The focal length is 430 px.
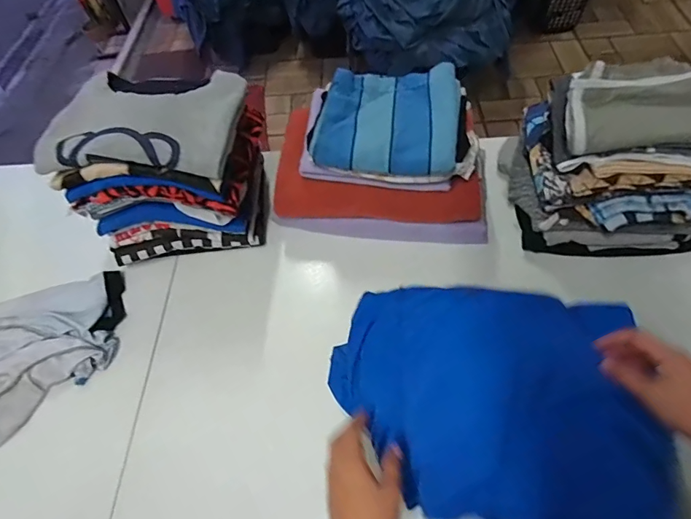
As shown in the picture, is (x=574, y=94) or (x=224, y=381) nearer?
(x=574, y=94)

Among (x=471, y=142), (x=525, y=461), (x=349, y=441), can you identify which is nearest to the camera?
(x=349, y=441)

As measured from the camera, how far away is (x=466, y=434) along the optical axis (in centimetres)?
52.6

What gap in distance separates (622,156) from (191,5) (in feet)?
6.709

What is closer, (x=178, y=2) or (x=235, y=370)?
(x=235, y=370)

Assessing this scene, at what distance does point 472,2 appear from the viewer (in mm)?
1559

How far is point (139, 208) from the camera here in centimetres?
66.1

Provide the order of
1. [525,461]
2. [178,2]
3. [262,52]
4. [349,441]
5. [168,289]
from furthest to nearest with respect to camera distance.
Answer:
[262,52] → [178,2] → [168,289] → [525,461] → [349,441]

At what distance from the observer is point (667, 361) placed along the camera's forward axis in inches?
15.84

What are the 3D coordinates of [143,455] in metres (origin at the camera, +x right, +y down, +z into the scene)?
(-0.293, 0.285, 0.621)

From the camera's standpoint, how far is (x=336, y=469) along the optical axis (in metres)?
0.423

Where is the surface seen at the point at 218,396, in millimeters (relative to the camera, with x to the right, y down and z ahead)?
(-217, 234, 730)

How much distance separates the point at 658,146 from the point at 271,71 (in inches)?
82.53

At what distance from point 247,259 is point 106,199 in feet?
0.813

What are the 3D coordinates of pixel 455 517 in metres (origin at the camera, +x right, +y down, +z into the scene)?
(0.125, 0.293, 0.484)

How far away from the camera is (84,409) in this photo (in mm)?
631

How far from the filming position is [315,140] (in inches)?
24.58

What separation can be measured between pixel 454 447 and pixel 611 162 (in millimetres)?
418

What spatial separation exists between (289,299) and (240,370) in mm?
154

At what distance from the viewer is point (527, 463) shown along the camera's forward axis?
1.650 ft

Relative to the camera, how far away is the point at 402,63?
1697 mm

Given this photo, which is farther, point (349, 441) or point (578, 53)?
point (578, 53)

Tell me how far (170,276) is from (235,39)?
1.768m
